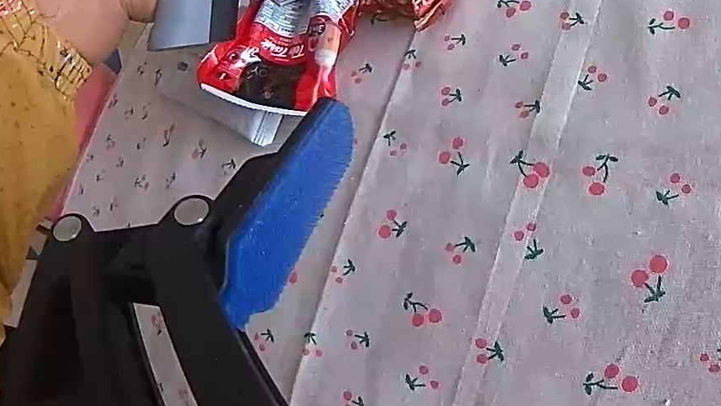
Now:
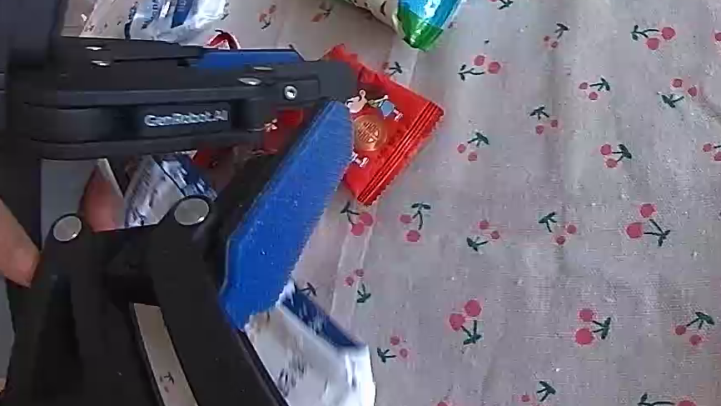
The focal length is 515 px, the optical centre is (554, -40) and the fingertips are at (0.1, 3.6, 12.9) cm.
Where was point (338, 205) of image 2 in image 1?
[509, 154]
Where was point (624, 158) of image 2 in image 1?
out of view
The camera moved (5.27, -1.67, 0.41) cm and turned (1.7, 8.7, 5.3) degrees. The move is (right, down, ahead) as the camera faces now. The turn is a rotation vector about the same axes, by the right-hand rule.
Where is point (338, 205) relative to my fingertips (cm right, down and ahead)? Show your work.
Match in image 1: (509, 154)
Lens distortion: too large to triangulate
Estimated depth ≈ 19.1 cm
Right of the camera ≈ -9.4 cm
Down from the camera ≈ 10.6 cm
Offset = (right, down, depth) - fingertips = (-9.4, 10.6, 19.1) - (0.1, 3.6, 12.9) = (-9.5, 7.0, 6.2) cm
Between the fingers? no
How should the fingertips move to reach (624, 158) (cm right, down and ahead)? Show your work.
Match in image 1: out of view, so can't triangulate
Estimated depth ≈ 18.2 cm
Right of the camera ≈ 2.7 cm
Down from the camera ≈ 7.4 cm
Offset = (right, down, depth) - fingertips = (2.7, 7.4, 18.2) - (0.1, 3.6, 12.9) = (2.6, 3.8, 5.3) cm
Between the fingers? no
